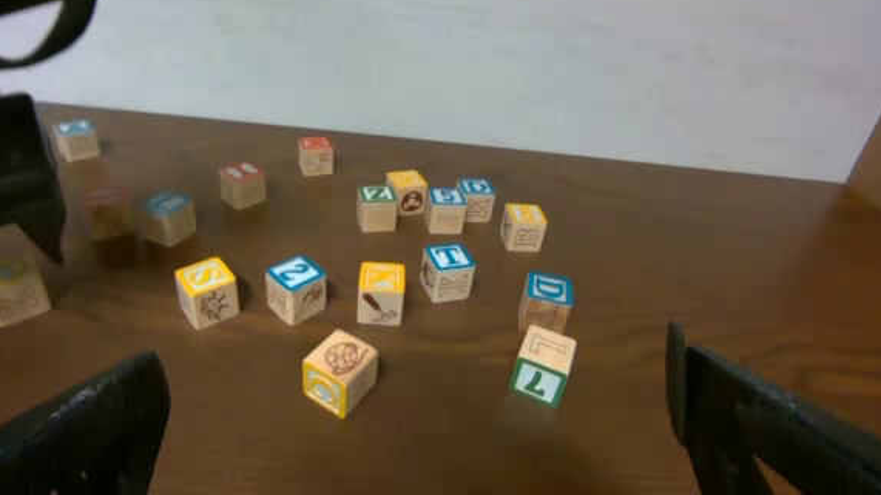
- Looking at the yellow cube at (381, 276), how wide is it? (in centimetres)
- approximately 2.9 centimetres
- 1.6 centimetres wide hole, the wooden block at (341, 363) pass or not
- no
- Could you tell me how long the yellow cube at (381, 276) is in the real world? (in centimetres)
- approximately 4.1 centimetres
